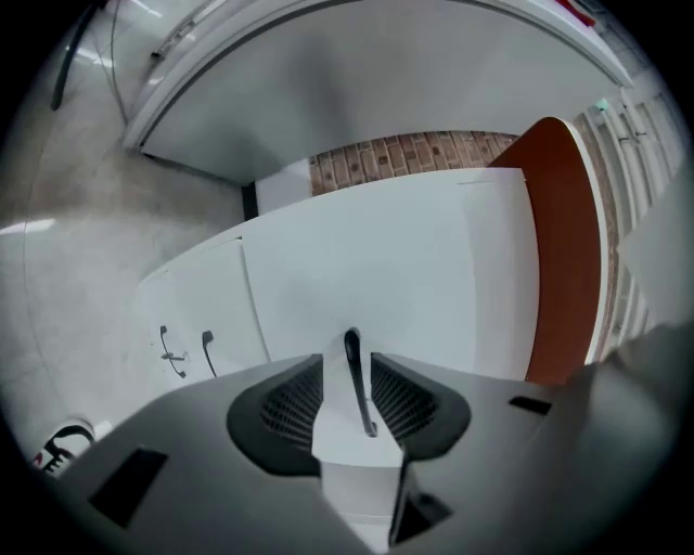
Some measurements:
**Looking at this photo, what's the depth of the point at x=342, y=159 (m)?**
The point at x=342, y=159 appears at a camera distance of 0.581 metres.

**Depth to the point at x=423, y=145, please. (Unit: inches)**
Relative to the camera, the point at x=423, y=145 sits at a depth of 20.1 inches.

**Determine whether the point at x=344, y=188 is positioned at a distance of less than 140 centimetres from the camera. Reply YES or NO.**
YES

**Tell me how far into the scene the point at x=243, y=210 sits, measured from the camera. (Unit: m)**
The distance from the camera to the point at x=243, y=210 is 0.644 metres.

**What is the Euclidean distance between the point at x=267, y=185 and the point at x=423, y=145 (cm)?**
The estimated distance from the point at x=423, y=145 to the point at x=267, y=185 is 66.5 centimetres.

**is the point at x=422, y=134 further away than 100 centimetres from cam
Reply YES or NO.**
NO

